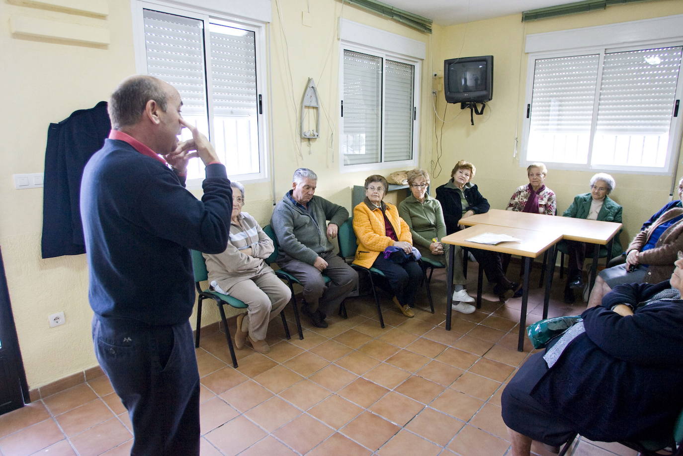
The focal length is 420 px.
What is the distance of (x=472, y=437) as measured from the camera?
6.81 ft

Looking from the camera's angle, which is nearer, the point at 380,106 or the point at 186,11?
the point at 186,11

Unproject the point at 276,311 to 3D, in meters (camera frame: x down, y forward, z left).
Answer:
(0.59, 2.99, 0.46)

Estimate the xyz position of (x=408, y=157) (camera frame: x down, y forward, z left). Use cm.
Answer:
(-87, 522, -83)

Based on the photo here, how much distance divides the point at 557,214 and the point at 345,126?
8.19 ft

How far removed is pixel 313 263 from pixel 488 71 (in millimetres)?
3015

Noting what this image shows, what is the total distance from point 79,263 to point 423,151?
3.99m

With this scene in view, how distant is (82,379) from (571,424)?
8.80 ft

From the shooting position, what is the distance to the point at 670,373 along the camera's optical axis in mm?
1433

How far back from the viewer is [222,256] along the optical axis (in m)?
2.80

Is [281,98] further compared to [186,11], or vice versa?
[281,98]

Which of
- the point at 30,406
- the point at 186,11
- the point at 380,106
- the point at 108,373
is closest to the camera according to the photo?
the point at 108,373

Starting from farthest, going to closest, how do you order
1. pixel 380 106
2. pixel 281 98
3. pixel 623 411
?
pixel 380 106, pixel 281 98, pixel 623 411

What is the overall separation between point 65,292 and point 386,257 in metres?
2.24

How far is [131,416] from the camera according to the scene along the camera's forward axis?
1273mm

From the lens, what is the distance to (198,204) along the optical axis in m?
1.18

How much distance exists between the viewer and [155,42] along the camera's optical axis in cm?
275

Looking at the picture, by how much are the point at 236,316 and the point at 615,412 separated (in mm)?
2614

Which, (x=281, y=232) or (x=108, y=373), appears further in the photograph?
(x=281, y=232)

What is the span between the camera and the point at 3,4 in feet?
6.89

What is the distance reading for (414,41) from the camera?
15.8 ft

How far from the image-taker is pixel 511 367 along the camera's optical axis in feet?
8.94

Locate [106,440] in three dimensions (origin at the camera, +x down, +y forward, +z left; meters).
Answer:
(1.05, 2.09, 1.16)
